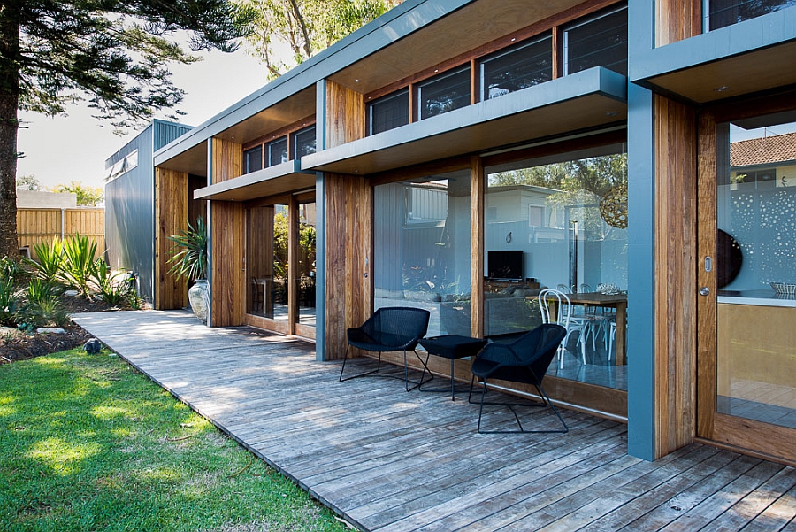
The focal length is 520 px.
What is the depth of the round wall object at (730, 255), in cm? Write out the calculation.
Edges: (723, 229), (723, 289)
True size ≈ 37.1 cm
Apparent size = 289 - 229 = 60 px
Distance from the camera = focal length × true size / apparent size = 520 × 37.1 / 60 = 321.5 cm
